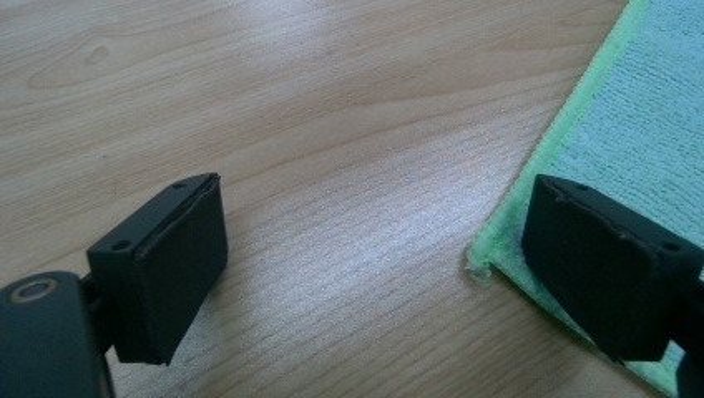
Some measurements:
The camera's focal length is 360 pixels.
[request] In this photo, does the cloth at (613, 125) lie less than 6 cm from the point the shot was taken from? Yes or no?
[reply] no
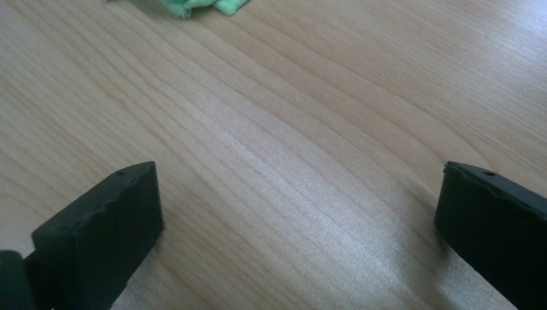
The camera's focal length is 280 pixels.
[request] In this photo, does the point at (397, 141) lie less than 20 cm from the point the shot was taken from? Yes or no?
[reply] yes
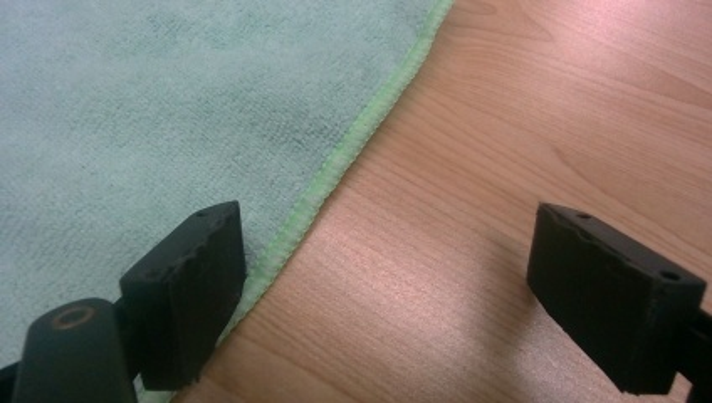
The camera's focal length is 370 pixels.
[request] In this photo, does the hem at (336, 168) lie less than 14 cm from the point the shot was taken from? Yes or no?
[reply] yes
